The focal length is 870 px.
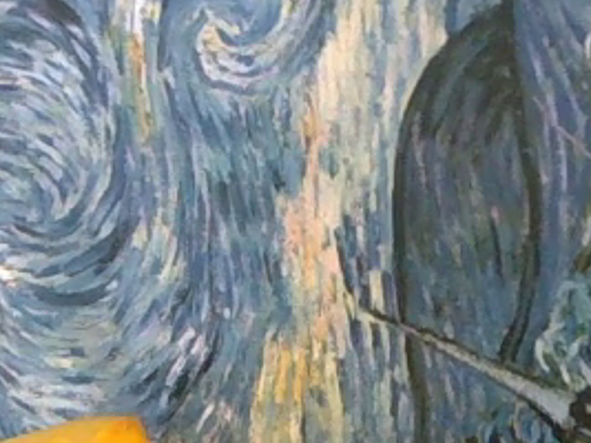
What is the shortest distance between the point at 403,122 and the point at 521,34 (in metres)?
0.01

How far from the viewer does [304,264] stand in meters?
0.09

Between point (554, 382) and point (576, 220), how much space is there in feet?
0.05

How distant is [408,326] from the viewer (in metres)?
0.08

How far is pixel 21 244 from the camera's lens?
4.29 inches

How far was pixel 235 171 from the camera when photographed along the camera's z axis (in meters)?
0.09

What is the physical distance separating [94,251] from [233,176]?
0.02 meters

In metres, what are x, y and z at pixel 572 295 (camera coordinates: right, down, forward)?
(0.022, 0.006, 0.069)

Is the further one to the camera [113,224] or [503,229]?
[113,224]

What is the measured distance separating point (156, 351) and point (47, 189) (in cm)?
2.2

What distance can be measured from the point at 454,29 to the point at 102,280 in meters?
0.05

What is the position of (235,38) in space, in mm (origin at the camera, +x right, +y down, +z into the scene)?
(-6, -18, 86)

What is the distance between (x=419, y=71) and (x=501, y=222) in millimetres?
15

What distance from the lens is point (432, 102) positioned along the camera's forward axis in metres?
0.07

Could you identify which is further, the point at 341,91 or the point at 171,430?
the point at 171,430

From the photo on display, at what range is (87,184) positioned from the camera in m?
0.10

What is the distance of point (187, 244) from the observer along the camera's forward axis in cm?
9.5

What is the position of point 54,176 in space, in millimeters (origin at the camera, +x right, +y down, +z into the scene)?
(-26, -5, 104)

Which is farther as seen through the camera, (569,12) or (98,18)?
(98,18)

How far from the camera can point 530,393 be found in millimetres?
73

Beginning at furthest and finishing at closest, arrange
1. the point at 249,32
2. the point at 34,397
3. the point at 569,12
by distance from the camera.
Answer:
the point at 34,397 → the point at 249,32 → the point at 569,12

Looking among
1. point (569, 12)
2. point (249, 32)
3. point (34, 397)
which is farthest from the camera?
point (34, 397)

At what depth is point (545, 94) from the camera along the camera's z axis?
0.220 ft
